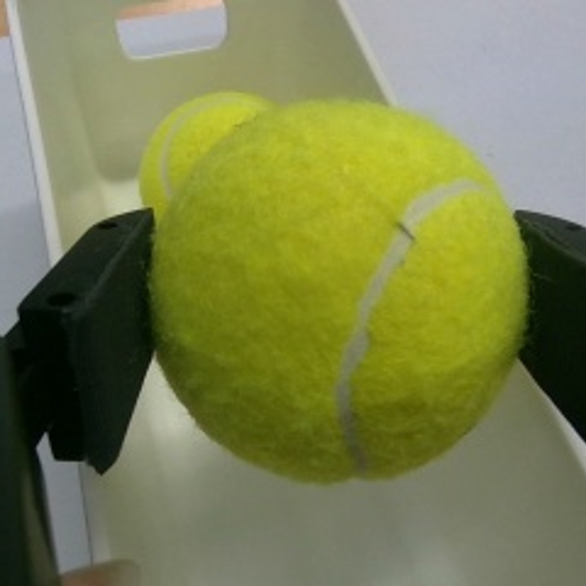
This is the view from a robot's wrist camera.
The segment joining the white bin at (462, 513) and the tennis ball at (340, 289) has a length of 12.5 cm.
